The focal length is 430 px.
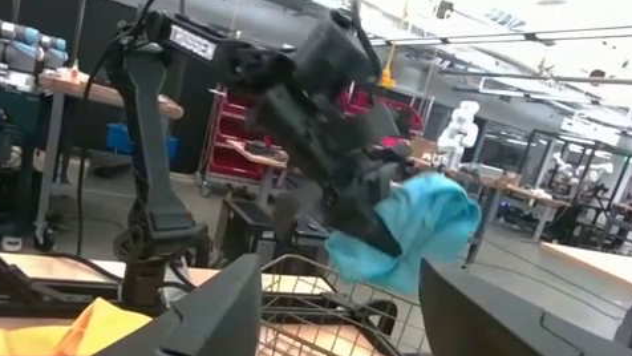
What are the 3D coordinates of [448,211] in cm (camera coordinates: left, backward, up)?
(-12.2, -40.2, -3.2)

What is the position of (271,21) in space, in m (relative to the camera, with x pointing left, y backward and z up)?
(0.489, -4.722, 1.691)

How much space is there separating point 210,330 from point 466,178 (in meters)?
3.77

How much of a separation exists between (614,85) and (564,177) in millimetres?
1096

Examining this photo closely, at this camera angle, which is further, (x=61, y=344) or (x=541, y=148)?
(x=541, y=148)

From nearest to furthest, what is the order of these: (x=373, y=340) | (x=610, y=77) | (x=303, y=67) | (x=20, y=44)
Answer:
(x=303, y=67) < (x=373, y=340) < (x=20, y=44) < (x=610, y=77)

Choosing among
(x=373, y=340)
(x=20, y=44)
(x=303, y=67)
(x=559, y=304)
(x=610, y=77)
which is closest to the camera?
(x=303, y=67)

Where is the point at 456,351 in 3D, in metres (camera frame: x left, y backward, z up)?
(-0.028, -0.085, -0.034)

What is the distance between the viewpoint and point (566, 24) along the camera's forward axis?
4.44 metres

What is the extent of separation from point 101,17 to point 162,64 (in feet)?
11.52

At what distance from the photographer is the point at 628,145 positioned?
16.390 feet

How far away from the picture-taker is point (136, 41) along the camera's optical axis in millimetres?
570

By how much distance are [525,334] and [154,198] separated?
1.832 feet

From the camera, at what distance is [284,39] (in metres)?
4.77

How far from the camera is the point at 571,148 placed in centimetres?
501.4

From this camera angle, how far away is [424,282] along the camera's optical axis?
101mm

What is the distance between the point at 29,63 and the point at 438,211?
2452 millimetres

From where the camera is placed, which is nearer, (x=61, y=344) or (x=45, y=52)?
(x=61, y=344)

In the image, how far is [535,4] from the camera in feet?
14.60

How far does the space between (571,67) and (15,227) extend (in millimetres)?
5533

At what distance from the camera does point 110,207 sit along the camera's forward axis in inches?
117.33

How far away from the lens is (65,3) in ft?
11.32

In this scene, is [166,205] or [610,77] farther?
[610,77]
